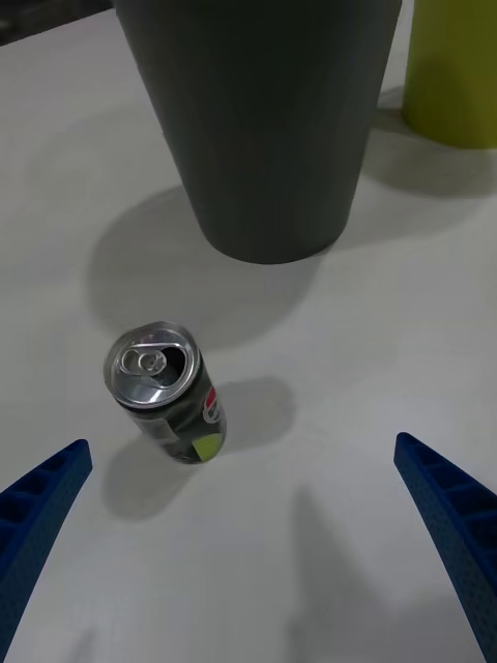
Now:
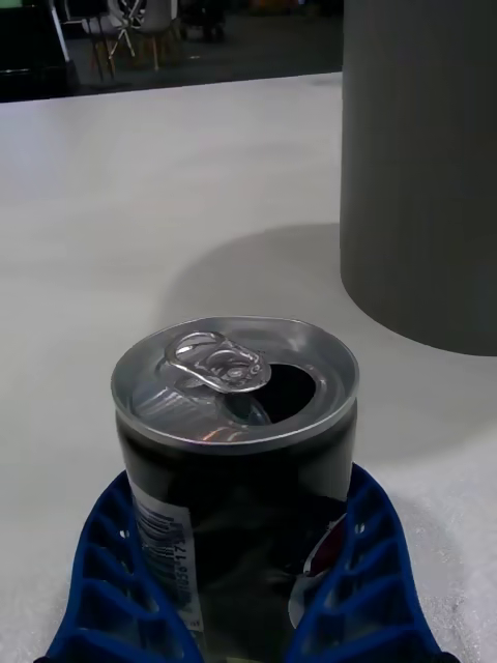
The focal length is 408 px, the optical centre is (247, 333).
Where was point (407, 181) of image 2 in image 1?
[210, 180]
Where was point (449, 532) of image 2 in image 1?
[276, 363]
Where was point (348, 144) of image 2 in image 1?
[172, 152]
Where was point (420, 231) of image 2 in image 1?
[228, 204]
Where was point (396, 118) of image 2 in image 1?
[190, 147]
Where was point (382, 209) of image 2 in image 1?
[204, 194]
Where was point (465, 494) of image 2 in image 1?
[283, 343]
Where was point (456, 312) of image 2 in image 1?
[265, 242]
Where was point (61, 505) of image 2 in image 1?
[76, 418]
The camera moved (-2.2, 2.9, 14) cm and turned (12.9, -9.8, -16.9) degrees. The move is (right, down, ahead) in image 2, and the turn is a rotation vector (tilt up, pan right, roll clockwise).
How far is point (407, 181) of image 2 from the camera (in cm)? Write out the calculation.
Same point in image 1: (210, 180)
Lens distortion: small
Without the rotation = (210, 180) rotated by (-12.9, 9.8, 16.9) degrees = (310, 283)
Disparity in y = 283 - 181 = 102 px
Pixels from centre = 283 - 333 = -50 px
Depth = (focal length * move down - pixels from centre * move ahead) / disparity = (408 * 2.9 - (-50) * 14) / 102 = (1183.2 - (-700)) / 102 = 1883.2 / 102 = 18.5 cm
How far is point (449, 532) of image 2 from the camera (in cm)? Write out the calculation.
Same point in image 1: (276, 363)
Lens distortion: small
Without the rotation = (276, 363) rotated by (-12.9, 9.8, 16.9) degrees = (325, 478)
Disparity in x = 325 - 449 = -124 px
Pixels from centre = 325 - 247 = 78 px
Depth = (focal length * move right - pixels from centre * move ahead) / disparity = (408 * (-2.2) - 78 * 14) / (-124) = (-897.6 - 1092) / (-124) = -1989.6 / (-124) = 16.0 cm
